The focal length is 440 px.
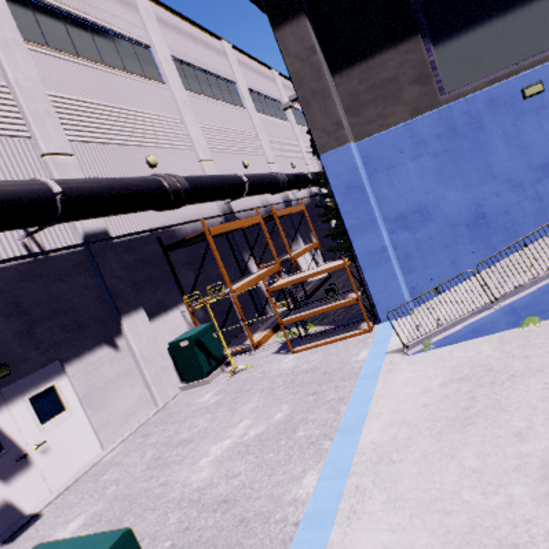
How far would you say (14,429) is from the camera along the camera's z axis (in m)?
10.00

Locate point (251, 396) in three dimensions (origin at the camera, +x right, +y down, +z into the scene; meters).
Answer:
(-0.50, 3.02, 11.07)

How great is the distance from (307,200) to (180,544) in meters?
27.5

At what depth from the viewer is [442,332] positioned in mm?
9168

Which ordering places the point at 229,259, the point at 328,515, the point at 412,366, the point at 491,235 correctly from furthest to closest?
1. the point at 229,259
2. the point at 491,235
3. the point at 412,366
4. the point at 328,515

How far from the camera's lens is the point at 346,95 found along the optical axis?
38.8ft

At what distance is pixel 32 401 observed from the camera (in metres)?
10.5

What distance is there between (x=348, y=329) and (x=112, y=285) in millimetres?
6830

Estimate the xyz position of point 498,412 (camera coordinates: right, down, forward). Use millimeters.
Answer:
(3223, 1972, 5905)

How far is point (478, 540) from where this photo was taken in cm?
409

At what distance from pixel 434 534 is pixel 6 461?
875 centimetres

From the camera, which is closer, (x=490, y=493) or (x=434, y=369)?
(x=490, y=493)

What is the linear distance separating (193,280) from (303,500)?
38.2 ft

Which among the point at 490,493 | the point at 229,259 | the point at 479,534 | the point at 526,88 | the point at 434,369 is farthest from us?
the point at 229,259

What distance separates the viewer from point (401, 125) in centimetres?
1148

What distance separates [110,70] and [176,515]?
14988mm

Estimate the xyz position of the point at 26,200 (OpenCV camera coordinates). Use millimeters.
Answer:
(-5007, -1539, 9953)

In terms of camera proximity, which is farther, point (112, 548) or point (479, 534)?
point (112, 548)

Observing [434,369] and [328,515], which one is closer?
[328,515]

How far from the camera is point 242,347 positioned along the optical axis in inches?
620

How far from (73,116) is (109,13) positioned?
19.9 ft

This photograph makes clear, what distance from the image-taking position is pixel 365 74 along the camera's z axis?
1153 cm

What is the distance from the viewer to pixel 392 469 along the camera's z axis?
18.9 ft
